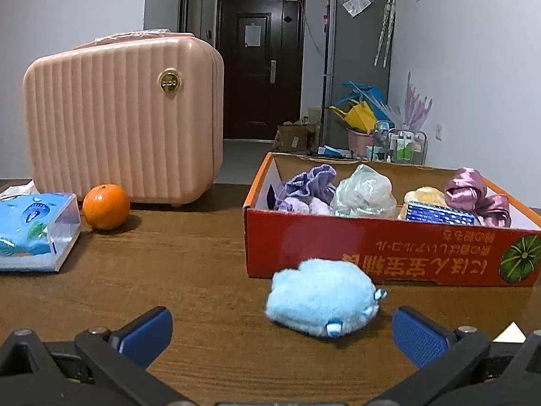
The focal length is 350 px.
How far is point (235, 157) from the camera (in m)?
3.774
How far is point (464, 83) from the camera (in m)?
1.385
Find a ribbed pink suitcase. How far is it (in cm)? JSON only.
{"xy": [124, 110], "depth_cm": 40.3}
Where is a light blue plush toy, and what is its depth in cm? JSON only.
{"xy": [327, 298], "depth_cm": 24.6}
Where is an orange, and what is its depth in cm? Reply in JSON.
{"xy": [106, 206], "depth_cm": 38.2}
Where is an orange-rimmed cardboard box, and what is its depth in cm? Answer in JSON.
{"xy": [392, 250], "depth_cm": 30.3}
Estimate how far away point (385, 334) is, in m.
0.258
